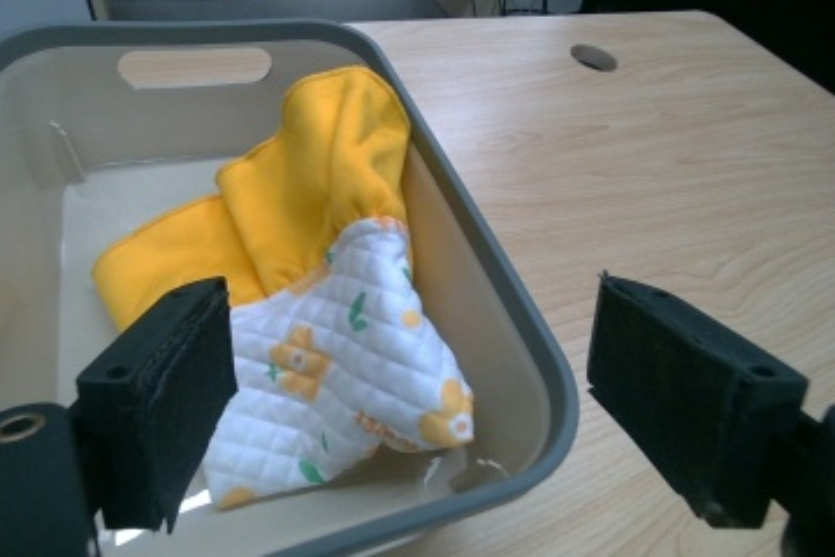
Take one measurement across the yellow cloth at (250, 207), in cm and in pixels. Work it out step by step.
Real span ≈ 16.6 cm
Opposite edges: (101, 294), (407, 118)
Apparent span = √((407 − 101)² + (294 − 118)²) = 353 px
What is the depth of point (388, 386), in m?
0.18
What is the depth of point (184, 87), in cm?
29.2
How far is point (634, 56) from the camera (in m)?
0.52
